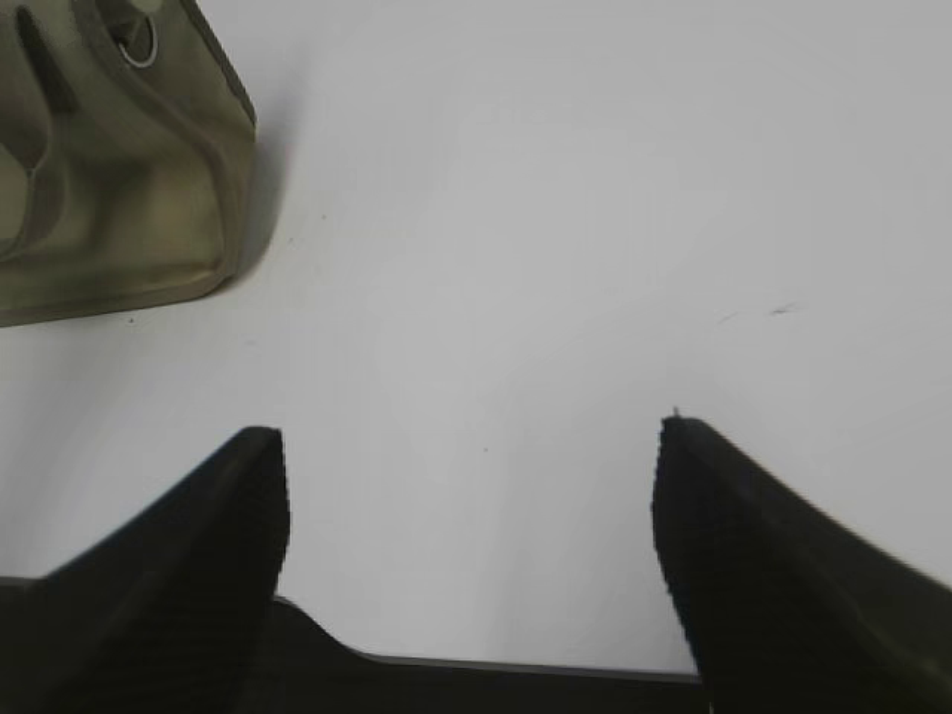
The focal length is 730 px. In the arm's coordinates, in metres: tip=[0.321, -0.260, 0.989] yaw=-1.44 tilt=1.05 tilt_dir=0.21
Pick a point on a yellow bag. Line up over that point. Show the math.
Yellow bag: at (113, 162)
Spot straight below the gripper: (548, 704)
Error right in the picture ≈ -0.206 m
Error up in the picture ≈ 0.256 m
Picture right, in the arm's axes = (cos(yaw), sin(yaw)) = (cos(-1.44), sin(-1.44)) = (0.130, -0.991)
Picture up, in the arm's axes = (-sin(yaw), cos(yaw)) = (0.991, 0.130)
Move = error right × picture right + error up × picture up = -0.206 × (0.130, -0.991) + 0.256 × (0.991, 0.130) = (0.227, 0.237) m
Goal = tip + move = (0.321, -0.260) + (0.227, 0.237) = (0.548, -0.023) m
Length of the move = √(0.227² + 0.237²) = 0.328 m
Lined up to begin with (within 0.02 m)? 0.328 ≥ 0.02, so no
